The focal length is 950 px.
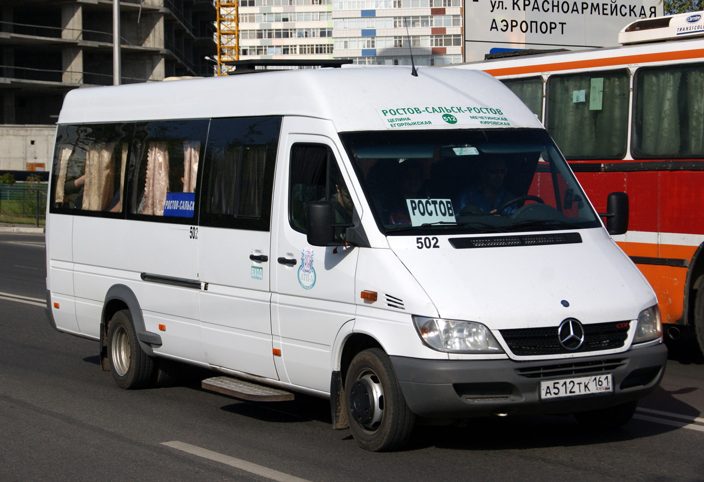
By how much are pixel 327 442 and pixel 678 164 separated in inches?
195

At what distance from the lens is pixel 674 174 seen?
9523 millimetres

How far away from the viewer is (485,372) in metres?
5.71

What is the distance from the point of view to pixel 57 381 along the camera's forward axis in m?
9.12

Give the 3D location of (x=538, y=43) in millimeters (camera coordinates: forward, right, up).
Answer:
(17906, 3491, 3698)

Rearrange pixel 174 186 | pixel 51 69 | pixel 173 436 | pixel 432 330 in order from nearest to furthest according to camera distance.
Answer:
pixel 432 330 < pixel 173 436 < pixel 174 186 < pixel 51 69

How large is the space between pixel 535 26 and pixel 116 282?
11.4 metres

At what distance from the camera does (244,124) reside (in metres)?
7.65

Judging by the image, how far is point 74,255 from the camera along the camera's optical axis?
955 centimetres

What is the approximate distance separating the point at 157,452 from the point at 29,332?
636 centimetres

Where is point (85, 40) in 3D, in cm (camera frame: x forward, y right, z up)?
(6850, -1915, 1435)

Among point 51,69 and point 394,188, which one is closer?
point 394,188

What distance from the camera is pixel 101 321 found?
922 centimetres

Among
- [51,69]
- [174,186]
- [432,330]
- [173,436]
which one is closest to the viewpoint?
[432,330]

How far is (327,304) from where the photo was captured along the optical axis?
6.57 m

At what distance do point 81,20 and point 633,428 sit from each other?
67003 millimetres

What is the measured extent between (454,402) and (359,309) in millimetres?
934

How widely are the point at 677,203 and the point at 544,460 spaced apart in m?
4.32

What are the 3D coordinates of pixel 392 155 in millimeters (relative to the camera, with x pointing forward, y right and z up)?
(6656, 282, 599)

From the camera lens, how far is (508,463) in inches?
236

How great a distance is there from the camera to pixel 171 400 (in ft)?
27.6

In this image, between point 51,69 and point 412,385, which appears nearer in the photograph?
point 412,385

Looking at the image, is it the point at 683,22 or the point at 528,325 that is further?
the point at 683,22
